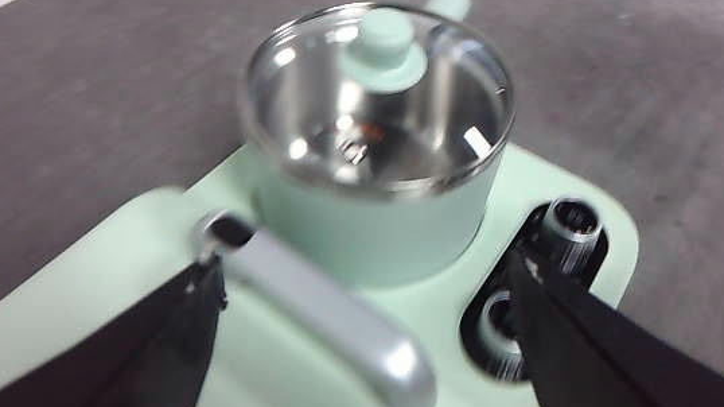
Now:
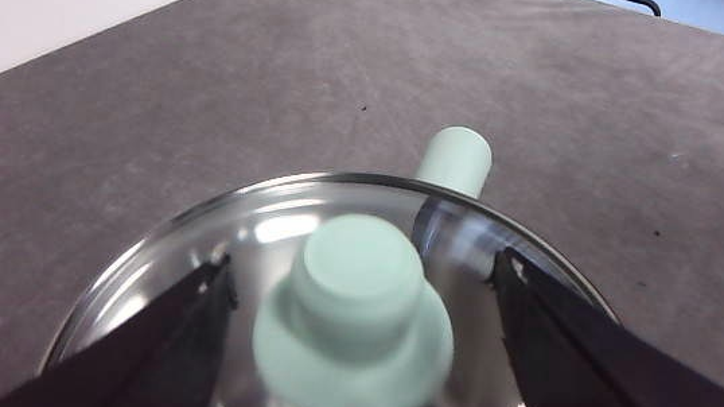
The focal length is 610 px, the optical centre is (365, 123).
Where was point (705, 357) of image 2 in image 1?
[606, 138]
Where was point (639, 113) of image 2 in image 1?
out of view
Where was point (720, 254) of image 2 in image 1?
[635, 81]
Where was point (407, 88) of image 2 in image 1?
out of view
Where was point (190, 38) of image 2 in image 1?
out of view
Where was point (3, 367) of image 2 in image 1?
[168, 130]
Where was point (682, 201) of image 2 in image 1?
[619, 47]
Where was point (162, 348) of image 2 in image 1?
on the gripper
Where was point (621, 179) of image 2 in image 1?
[577, 32]
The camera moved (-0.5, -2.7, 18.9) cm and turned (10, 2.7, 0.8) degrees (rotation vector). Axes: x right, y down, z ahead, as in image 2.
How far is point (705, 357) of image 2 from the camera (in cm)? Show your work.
Same point in image 1: (606, 138)
Lens distortion: small
With the camera's turn undone = (606, 138) rotated by (-10, -2.7, -0.8) degrees = (578, 242)
Disparity in x = 578 - 705 = -127 px
Pixels from centre = 578 - 365 = 213 px
Depth = (focal length × move right - pixels from centre × move ahead) / disparity = (610 × (-0.5) - 213 × 18.9) / (-127) = (-305 - 4025.7) / (-127) = -4330.7 / (-127) = 34.1 cm
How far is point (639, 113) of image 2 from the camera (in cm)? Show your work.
Same point in image 1: out of view, so can't triangulate
Depth by eye ≈ 54.6 cm
